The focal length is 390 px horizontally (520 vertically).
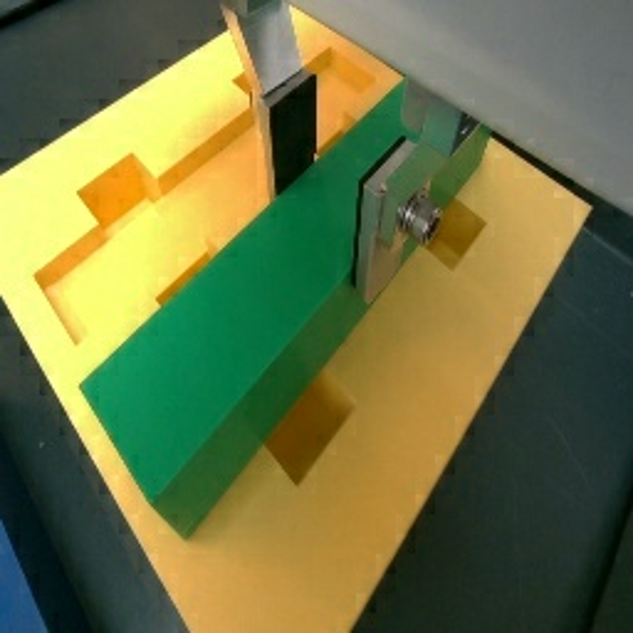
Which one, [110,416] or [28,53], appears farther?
[28,53]

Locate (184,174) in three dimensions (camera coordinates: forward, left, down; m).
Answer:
(0.211, 0.069, -0.058)

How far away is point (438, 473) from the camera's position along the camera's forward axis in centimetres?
14.0

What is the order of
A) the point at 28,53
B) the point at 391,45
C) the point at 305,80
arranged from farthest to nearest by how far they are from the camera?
the point at 28,53
the point at 305,80
the point at 391,45

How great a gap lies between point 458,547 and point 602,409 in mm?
106

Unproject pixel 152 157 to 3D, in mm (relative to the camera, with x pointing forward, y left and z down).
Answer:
(206, 85, -64)

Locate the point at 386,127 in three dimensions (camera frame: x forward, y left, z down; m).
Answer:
(0.159, -0.032, -0.059)

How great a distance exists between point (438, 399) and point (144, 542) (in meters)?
0.114

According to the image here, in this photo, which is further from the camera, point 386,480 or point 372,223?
point 386,480

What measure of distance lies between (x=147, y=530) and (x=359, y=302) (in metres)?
0.098

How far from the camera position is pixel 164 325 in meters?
0.119

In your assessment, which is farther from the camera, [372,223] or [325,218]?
[325,218]

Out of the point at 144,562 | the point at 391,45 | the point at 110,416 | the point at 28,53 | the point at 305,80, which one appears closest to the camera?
the point at 391,45

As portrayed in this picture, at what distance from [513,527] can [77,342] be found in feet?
0.697

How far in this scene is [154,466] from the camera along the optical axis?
4.01 inches

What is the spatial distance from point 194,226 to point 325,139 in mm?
88

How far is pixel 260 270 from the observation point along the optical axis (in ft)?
0.423

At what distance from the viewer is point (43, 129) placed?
294mm

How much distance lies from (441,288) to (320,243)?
70 millimetres

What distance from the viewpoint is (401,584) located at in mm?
174

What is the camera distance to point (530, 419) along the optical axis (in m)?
0.208

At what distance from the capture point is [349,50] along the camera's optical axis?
255mm

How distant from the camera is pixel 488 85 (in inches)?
2.38
